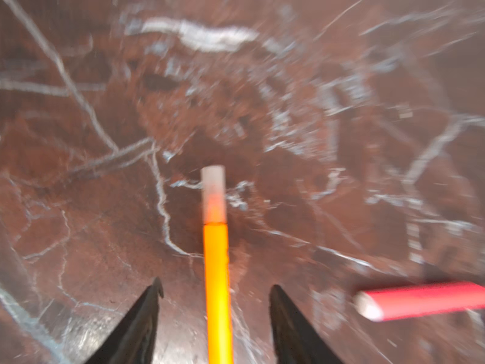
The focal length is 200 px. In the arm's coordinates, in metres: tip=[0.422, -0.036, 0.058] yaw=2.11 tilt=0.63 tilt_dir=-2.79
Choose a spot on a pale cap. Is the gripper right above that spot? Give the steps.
Pale cap: pixel (213, 186)
Spot straight below the gripper: (204, 276)
Gap right in the image ~ 0.006 m
Gap up in the image ~ 0.053 m
Image right, in the arm's axes = (cos(yaw), sin(yaw)) = (cos(2.11), sin(2.11)) = (-0.513, 0.858)
Image up, in the arm's axes = (-sin(yaw), cos(yaw)) = (-0.858, -0.513)
Move = gap right * image right + gap up * image up = 0.006 * (-0.513, 0.858) + 0.053 * (-0.858, -0.513) = (-0.049, -0.022) m
Target = tip + move = (0.422, -0.036) + (-0.049, -0.022) = (0.373, -0.058) m
Distance to move = sqrt((-0.049)**2 + (-0.022)**2) = 0.054 m
Lined up (within 0.02 m)? 0.054 >= 0.02, so no
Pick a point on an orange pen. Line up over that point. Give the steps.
Orange pen: pixel (215, 251)
Spot straight below the gripper: (204, 276)
Gap right in the image ~ 0.007 m
Gap up in the image ~ 0.014 m
Image right, in the arm's axes = (cos(yaw), sin(yaw)) = (cos(2.11), sin(2.11)) = (-0.513, 0.858)
Image up, in the arm's axes = (-sin(yaw), cos(yaw)) = (-0.858, -0.513)
Move = gap right * image right + gap up * image up = 0.007 * (-0.513, 0.858) + 0.014 * (-0.858, -0.513) = (-0.016, -0.001) m
Target = tip + move = (0.422, -0.036) + (-0.016, -0.001) = (0.406, -0.037) m
Distance to move = sqrt((-0.016)**2 + (-0.001)**2) = 0.016 m
Lined up before the move (within 0.02 m)? 0.016 < 0.02, so yes
